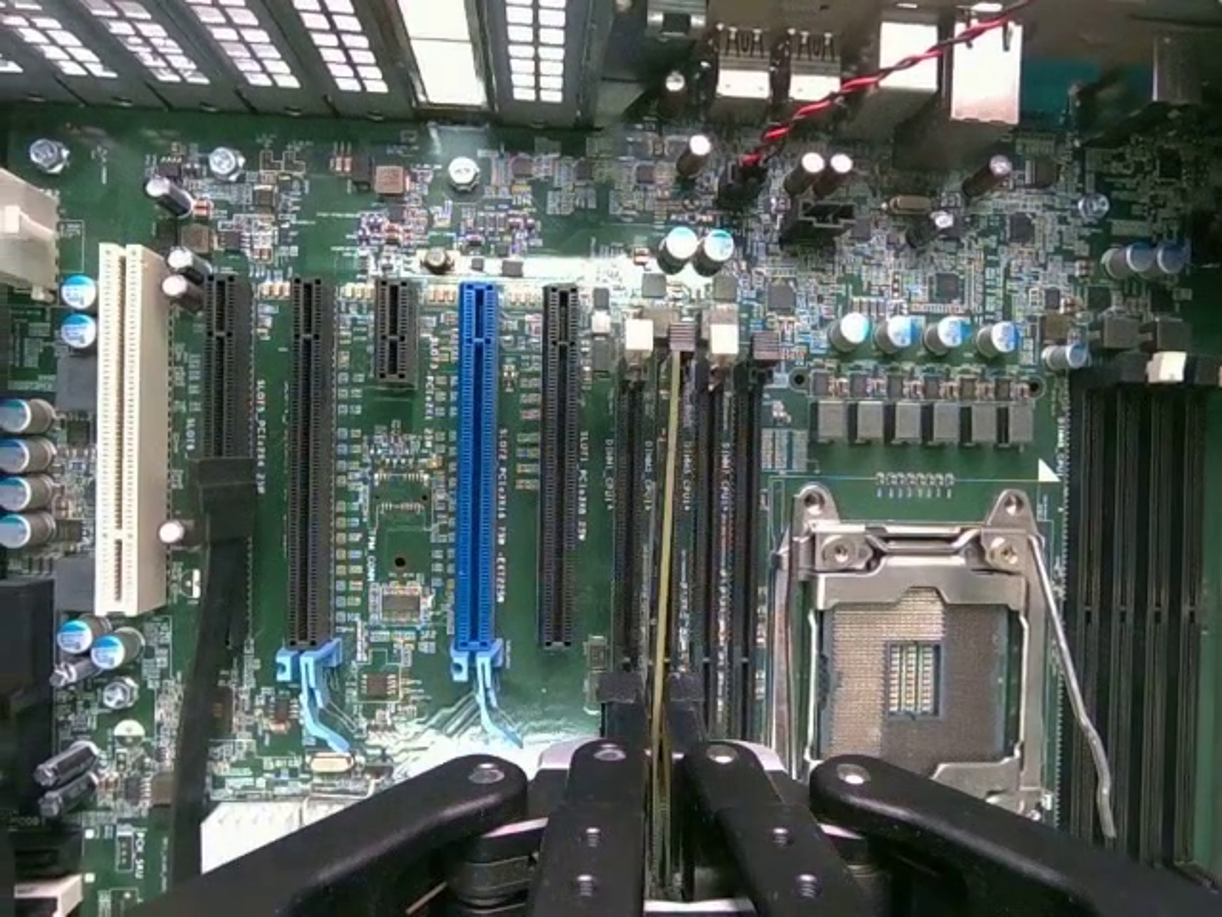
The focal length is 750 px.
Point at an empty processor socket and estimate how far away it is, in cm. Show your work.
Location: (913, 660)
Edge pixels: (791, 646), (1044, 648)
Span in the image = √((1044 − 791)² + (648 − 646)²) = 253 px
Physical span ≈ 7.2 cm
Depth = focal length × physical span ÷ span in the image = 750 × 7.2 ÷ 253 = 21.3 cm
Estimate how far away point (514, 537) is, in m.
0.194
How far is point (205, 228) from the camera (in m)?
0.186
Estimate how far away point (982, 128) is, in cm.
17.8
